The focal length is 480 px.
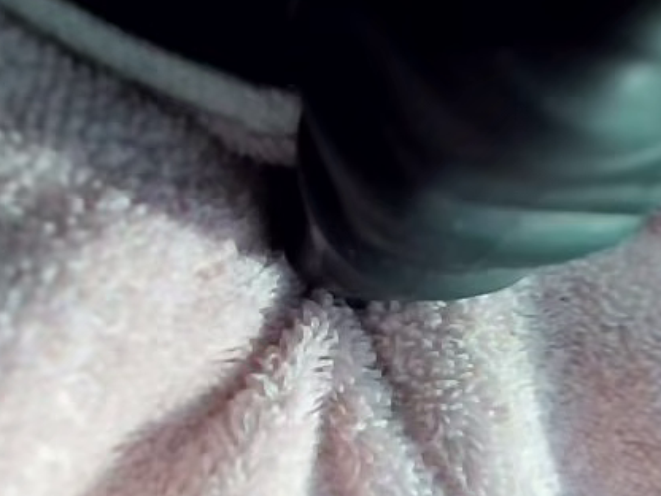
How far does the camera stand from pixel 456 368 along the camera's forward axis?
0.077 meters

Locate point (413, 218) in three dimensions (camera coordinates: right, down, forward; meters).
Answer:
(0.011, -0.004, 0.066)

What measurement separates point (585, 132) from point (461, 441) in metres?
0.049

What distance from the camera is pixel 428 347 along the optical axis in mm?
77

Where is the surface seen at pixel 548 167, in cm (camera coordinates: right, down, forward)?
(2.5, -0.9, 5.6)

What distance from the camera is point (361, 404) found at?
0.075 m

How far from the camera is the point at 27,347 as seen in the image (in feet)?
0.227

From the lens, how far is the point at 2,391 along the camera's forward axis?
0.067 metres

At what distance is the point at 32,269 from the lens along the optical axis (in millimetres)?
72

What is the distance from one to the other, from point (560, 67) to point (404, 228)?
26mm

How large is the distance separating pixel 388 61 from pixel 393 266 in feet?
0.087

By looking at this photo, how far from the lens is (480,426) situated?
0.076 metres

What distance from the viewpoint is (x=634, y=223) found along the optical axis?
0.067 metres

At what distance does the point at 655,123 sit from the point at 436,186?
0.024 metres

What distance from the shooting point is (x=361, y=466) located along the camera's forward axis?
7.3 centimetres

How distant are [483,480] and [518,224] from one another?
0.042 metres

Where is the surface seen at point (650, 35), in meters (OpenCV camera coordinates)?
(0.030, -0.020, 0.048)
